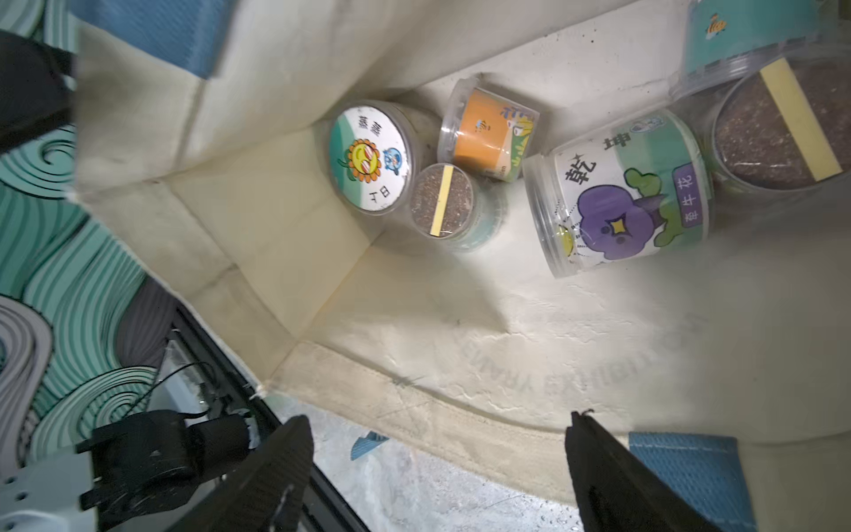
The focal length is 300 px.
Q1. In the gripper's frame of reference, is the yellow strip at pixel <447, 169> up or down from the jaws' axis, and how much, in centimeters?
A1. Shift 4.7 centimeters up.

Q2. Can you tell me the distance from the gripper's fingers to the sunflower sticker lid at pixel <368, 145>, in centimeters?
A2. roughly 20.0 centimeters

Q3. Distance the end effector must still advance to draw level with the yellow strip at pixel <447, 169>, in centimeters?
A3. Around 16.5 centimeters forward.

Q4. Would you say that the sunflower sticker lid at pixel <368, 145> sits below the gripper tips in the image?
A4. Nope.

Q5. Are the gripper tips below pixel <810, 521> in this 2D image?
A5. Nope.

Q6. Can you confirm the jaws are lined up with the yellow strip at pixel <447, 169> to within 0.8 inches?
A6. nope

